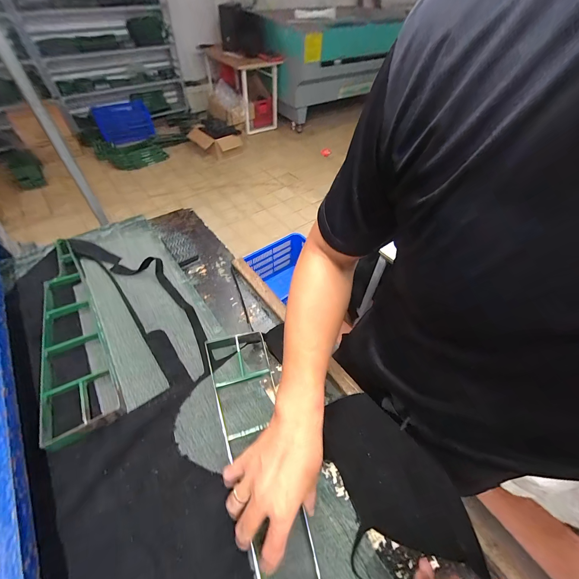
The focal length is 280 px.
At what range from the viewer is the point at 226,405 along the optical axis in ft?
1.490

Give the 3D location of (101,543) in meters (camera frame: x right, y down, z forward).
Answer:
(-0.230, 0.310, 0.336)

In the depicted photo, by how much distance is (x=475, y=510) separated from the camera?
38.4 cm

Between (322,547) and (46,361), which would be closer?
(322,547)

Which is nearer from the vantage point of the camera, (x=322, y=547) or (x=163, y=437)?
(x=322, y=547)

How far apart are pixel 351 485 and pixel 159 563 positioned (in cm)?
26.6

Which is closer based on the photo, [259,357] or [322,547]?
[322,547]

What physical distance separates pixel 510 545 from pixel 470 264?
400 millimetres

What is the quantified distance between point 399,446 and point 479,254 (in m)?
0.377

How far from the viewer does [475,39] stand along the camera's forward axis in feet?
0.524

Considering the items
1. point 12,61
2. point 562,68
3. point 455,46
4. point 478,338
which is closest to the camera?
point 562,68

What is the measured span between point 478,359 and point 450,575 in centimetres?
34.2

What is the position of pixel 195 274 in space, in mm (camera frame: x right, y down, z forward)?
(-231, -38, 669)

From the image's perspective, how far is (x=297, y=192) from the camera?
2709mm

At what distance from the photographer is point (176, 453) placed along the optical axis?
1.330 ft

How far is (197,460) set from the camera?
0.402 meters

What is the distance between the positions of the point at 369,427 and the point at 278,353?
201 millimetres

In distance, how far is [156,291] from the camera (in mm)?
601

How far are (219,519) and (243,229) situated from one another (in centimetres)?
225.1

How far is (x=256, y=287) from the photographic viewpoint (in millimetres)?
620

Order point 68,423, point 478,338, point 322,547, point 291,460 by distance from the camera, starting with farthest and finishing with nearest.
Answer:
point 68,423 → point 322,547 → point 291,460 → point 478,338

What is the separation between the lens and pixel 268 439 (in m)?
0.324

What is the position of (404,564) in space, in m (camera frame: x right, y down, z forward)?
(0.149, 0.358, 0.362)
